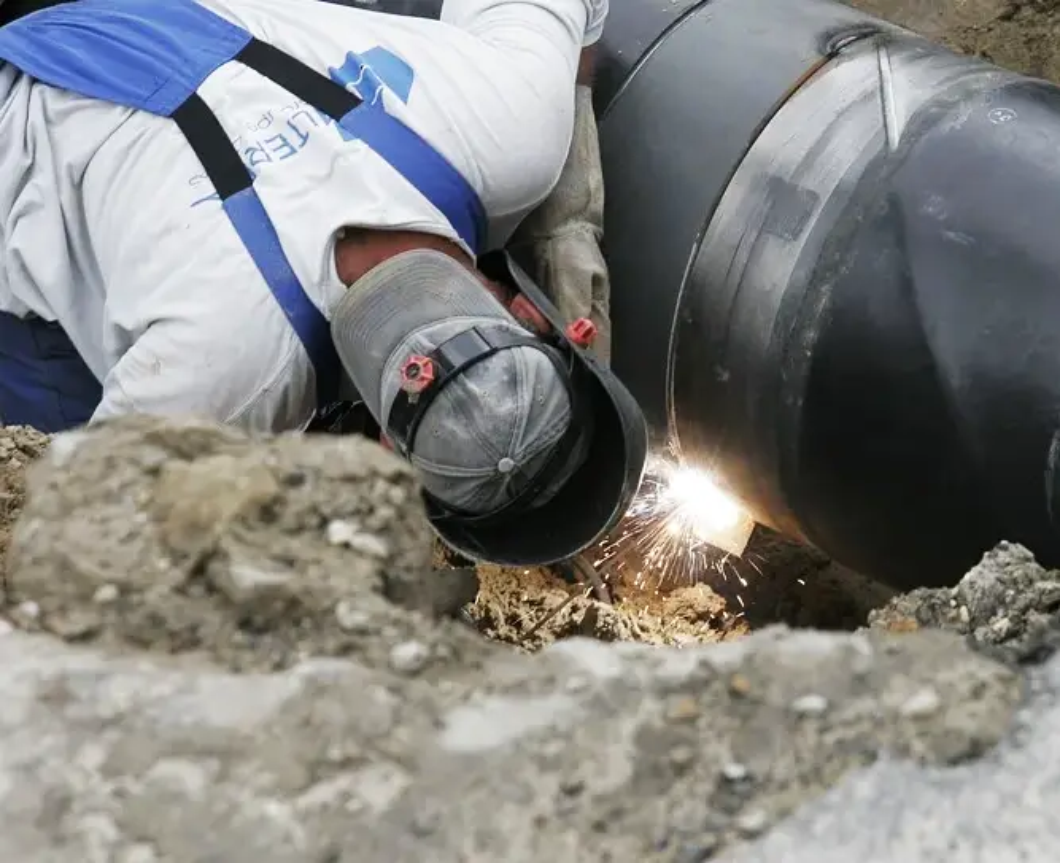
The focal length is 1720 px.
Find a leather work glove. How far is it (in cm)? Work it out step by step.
Position in the image: (572, 232)
Edges: (576, 89), (604, 363)
Size in the image = √((604 − 576)² + (363 − 89)²) = 275 px
True size ≈ 27.0 cm
Depth = focal length × true size ÷ size in the image = 1720 × 27.0 ÷ 275 = 168.9 cm
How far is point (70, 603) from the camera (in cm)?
108.5
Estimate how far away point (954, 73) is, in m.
1.646
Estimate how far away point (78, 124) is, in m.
1.586
